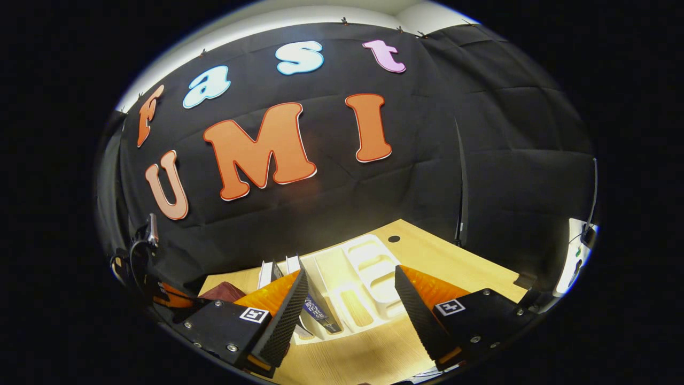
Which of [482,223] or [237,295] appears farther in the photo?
[482,223]

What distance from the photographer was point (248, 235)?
59.5cm

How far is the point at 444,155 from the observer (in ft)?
2.324

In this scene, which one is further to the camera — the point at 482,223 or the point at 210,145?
the point at 482,223

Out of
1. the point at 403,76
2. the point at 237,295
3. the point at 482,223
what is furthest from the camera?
the point at 482,223

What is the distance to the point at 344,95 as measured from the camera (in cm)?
49.3

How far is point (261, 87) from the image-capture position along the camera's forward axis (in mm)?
409

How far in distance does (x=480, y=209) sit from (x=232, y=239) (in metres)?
1.189

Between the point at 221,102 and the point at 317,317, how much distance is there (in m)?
0.748

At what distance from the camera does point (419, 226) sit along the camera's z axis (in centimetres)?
84.7

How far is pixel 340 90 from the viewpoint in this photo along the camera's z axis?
1.581ft

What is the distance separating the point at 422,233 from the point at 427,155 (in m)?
0.397

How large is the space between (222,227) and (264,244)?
7.72 inches

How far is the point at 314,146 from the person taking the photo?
53.2 centimetres

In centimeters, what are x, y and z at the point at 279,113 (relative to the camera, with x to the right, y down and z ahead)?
(-20.1, -29.8, 45.2)

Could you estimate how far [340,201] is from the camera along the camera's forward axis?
65.6 cm

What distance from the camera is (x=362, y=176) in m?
0.637

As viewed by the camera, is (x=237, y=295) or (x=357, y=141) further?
(x=357, y=141)

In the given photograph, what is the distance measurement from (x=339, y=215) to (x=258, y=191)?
0.330m

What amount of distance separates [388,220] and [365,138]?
441mm

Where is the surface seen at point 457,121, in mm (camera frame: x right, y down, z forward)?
(592, -444, 649)

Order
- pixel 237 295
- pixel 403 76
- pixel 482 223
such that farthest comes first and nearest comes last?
pixel 482 223 → pixel 403 76 → pixel 237 295

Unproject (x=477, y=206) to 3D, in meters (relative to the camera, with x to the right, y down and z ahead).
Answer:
(0.708, 0.054, 0.692)
